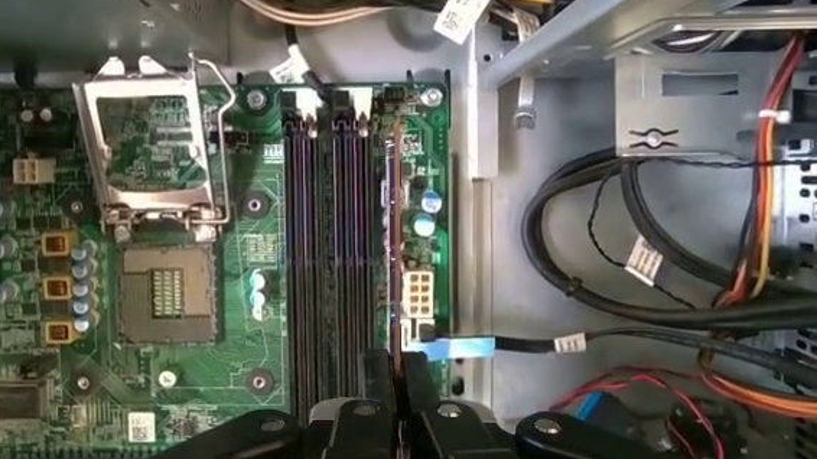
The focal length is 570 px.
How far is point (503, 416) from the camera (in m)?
0.257
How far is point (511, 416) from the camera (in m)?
0.256
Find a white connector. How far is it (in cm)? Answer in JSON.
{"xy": [416, 290], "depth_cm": 22.8}
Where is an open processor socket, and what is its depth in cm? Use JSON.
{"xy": [160, 293], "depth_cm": 23.8}
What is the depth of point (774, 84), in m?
0.187
